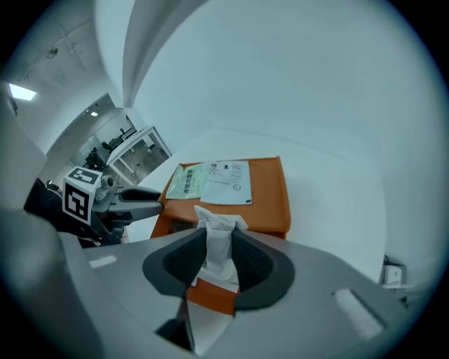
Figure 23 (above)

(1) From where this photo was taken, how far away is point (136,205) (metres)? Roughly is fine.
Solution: ~0.16 m
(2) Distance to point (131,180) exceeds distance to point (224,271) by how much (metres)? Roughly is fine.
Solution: ~2.09 m
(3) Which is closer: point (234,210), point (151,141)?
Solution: point (234,210)
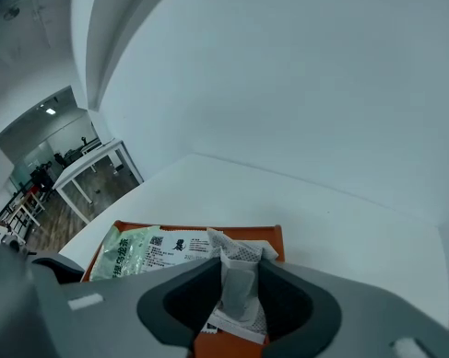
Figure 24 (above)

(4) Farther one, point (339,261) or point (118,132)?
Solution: point (118,132)
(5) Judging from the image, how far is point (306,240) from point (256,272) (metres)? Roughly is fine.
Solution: ~0.15 m
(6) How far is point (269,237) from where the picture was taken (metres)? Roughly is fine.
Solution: ~0.13 m
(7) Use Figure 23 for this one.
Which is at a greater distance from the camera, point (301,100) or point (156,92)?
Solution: point (156,92)
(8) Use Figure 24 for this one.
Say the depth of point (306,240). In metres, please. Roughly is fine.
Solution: ~0.19 m
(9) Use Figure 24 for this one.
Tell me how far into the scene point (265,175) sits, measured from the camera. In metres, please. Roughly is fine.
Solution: ~0.35 m
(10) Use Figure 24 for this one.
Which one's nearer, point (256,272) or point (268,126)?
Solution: point (256,272)
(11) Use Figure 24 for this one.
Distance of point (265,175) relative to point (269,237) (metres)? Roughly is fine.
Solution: ~0.24 m
